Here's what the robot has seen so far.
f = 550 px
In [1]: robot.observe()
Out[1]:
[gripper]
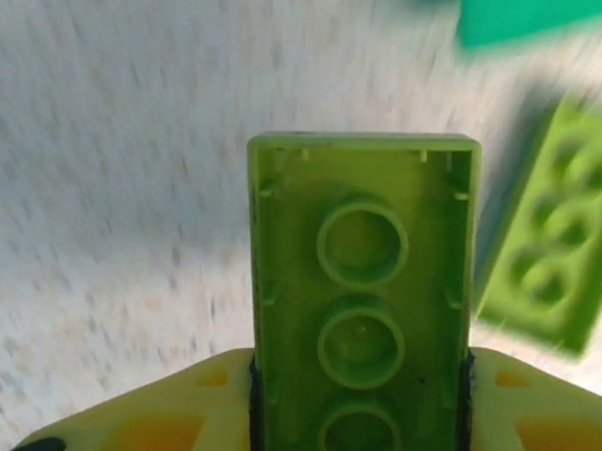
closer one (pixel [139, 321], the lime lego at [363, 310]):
the lime lego at [363, 310]
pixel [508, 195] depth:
15.2 cm
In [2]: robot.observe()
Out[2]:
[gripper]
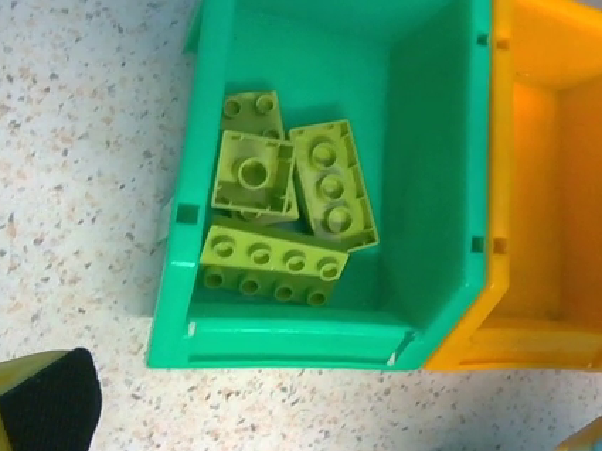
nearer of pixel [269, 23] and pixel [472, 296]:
pixel [472, 296]
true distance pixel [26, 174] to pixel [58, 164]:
1.3 cm
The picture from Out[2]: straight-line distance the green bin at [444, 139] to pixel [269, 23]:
10.9 cm
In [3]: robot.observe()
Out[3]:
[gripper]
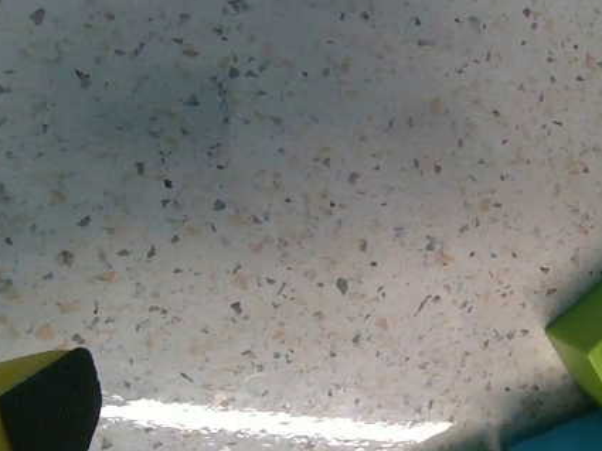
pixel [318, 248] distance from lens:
14.4 cm
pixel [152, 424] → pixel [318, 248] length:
5.9 cm
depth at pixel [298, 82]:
13.5 cm
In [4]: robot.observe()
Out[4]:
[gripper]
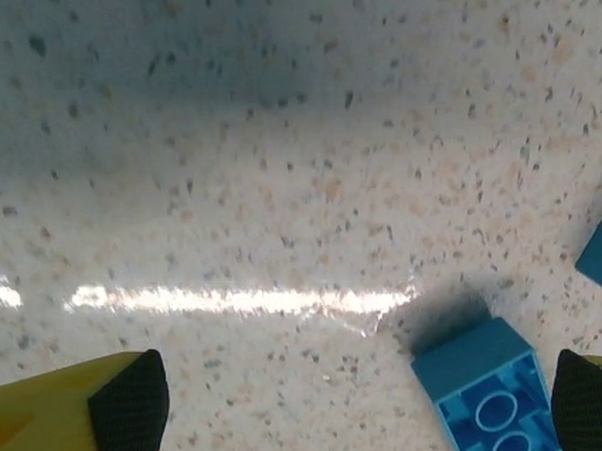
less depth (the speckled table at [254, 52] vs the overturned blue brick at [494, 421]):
the speckled table
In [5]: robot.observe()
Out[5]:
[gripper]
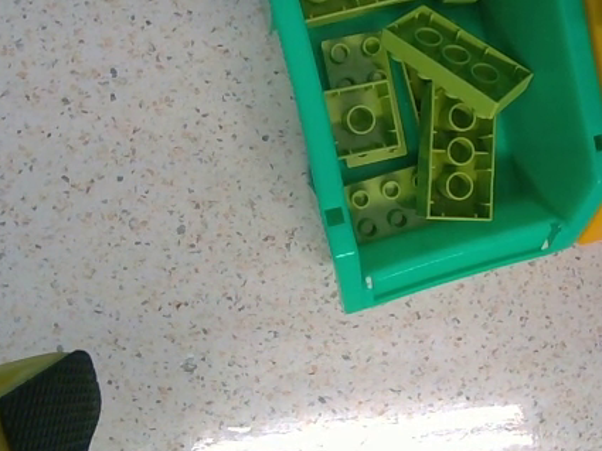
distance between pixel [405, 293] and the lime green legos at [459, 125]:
8.4 cm
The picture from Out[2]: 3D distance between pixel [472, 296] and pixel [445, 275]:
1.4 cm
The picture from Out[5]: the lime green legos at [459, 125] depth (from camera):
25.1 cm
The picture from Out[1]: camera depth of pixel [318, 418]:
8.5 cm
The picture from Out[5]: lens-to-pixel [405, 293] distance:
26.4 cm
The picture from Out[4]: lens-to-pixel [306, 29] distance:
13.3 cm
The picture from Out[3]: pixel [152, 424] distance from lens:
14.3 cm
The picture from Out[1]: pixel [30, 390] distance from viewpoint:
16.7 cm
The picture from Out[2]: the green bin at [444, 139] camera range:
23.8 cm
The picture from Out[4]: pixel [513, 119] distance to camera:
15.0 cm
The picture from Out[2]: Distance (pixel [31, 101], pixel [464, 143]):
18.6 cm
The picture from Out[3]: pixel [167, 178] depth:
13.3 cm
